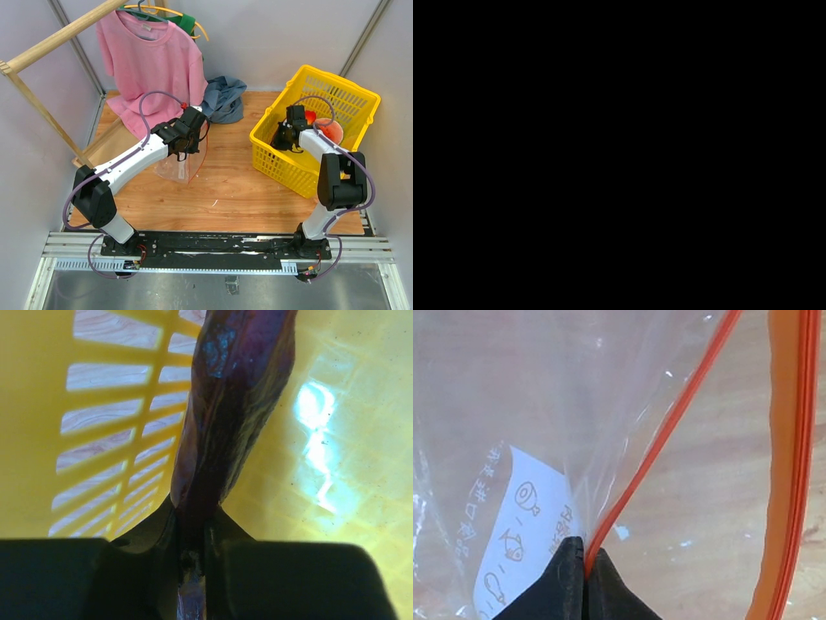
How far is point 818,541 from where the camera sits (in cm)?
30.6

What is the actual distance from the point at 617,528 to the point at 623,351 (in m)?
0.106

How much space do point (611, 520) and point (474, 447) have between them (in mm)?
94

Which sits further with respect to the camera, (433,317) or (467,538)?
(467,538)

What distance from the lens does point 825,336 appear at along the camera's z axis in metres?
0.287

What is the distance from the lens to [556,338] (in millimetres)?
278

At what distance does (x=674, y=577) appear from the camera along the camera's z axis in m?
0.304

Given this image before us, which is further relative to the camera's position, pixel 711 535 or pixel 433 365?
pixel 711 535

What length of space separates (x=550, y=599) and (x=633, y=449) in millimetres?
207

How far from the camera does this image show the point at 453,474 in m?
0.288

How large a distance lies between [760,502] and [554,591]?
223 mm

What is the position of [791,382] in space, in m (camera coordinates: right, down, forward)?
(0.101, -0.049, 0.294)

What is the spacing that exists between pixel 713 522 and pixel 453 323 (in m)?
0.194

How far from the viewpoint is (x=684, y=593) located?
1.004 ft

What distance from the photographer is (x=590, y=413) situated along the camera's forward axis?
28.9 cm

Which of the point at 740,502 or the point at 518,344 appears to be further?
the point at 740,502

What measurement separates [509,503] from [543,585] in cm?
20.2

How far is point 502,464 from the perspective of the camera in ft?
0.955

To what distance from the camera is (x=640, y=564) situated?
30.1 centimetres

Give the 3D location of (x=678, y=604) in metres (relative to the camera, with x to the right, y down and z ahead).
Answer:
(0.037, 0.090, 0.307)

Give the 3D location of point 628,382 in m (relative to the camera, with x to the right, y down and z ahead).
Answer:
(0.005, -0.049, 0.288)
